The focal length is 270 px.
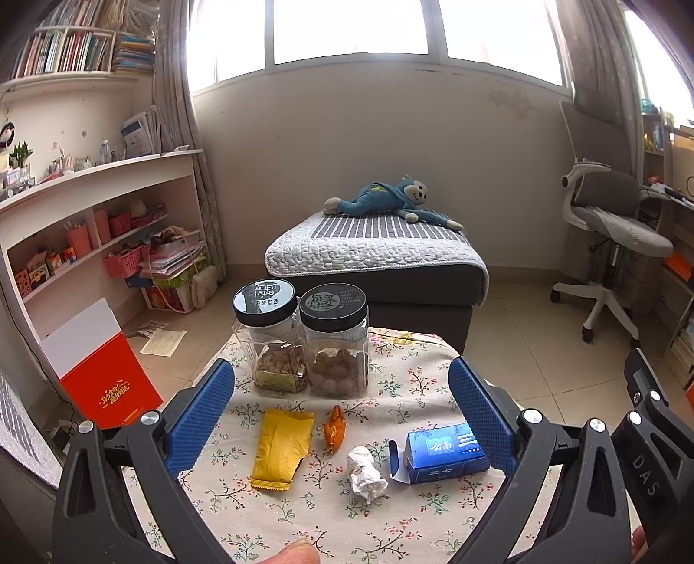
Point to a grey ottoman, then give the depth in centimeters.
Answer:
(378, 260), 61.0 centimeters

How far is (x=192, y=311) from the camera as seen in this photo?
44.60 inches

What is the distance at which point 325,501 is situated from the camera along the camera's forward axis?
0.799ft

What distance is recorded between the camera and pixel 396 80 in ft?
2.872

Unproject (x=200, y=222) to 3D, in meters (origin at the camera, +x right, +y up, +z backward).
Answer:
(-0.701, 0.320, -1.173)

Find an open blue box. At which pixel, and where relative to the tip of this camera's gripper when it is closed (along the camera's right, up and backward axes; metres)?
(445,454), offset (0.122, -0.161, -0.122)

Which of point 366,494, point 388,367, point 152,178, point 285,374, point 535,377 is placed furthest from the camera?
point 152,178

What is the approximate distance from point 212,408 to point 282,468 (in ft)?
0.828

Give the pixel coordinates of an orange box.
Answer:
(100,373)

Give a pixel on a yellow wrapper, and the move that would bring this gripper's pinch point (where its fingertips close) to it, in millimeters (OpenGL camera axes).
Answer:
[282,449], offset (-76, -174, -162)

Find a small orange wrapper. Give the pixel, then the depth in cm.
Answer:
[335, 427], 32.4 cm

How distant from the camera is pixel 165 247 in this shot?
965 millimetres

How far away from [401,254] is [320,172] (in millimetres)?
714

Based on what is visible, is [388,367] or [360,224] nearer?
[388,367]

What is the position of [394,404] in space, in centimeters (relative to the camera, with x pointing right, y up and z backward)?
(7.6, -17.0, -35.9)

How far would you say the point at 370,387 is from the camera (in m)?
0.407

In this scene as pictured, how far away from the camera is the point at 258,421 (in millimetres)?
352

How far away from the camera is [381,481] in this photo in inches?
9.45

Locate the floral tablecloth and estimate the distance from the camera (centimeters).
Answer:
(404, 382), 40.6 centimeters

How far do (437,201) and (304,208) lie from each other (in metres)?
0.611

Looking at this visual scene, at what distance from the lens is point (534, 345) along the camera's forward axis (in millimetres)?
780

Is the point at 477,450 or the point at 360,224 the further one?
the point at 360,224

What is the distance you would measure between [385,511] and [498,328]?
87.6 cm
